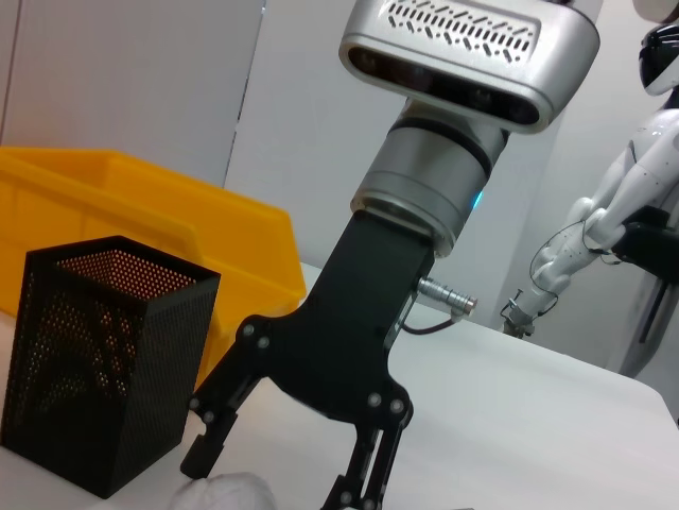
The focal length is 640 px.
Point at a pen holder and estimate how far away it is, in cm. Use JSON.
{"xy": [114, 316], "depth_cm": 30.6}
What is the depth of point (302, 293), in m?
0.526
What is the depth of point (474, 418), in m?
0.537
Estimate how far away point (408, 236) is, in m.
0.286
